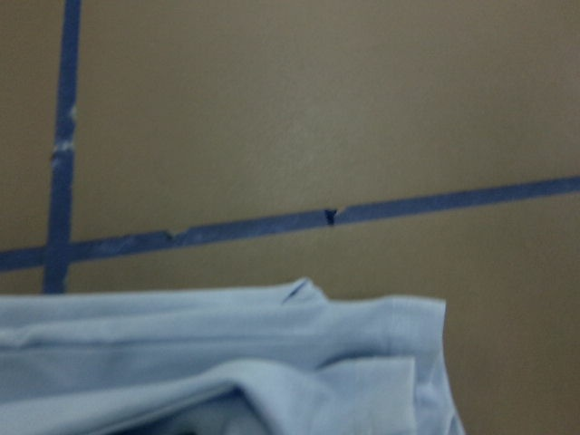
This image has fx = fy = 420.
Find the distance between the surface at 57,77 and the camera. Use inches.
9.5
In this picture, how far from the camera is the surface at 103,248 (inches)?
7.5
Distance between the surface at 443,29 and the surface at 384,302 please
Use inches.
8.7
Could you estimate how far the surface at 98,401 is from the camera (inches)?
6.2
